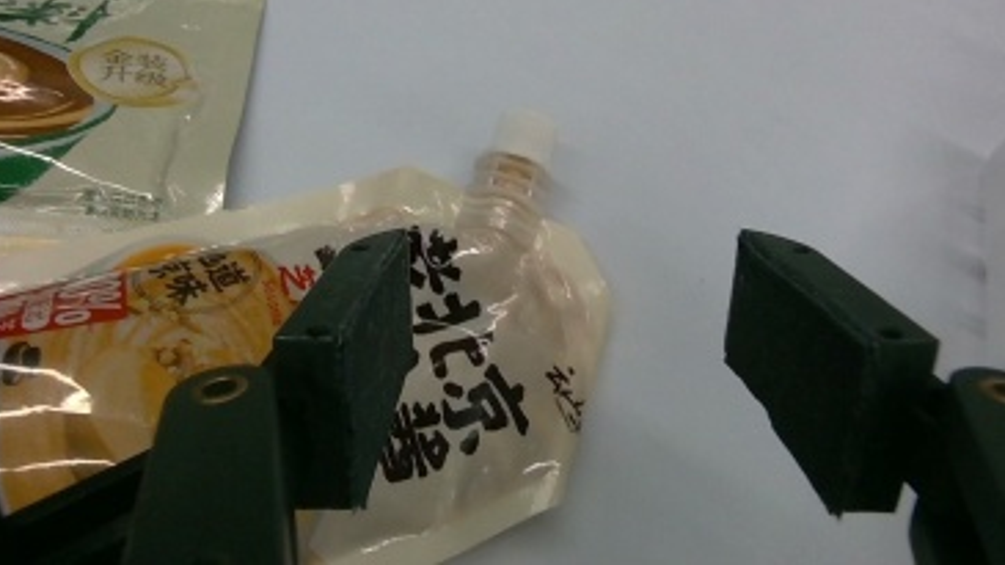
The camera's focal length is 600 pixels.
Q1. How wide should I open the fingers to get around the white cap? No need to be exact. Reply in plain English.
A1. Around 0.02 metres, I'd say.

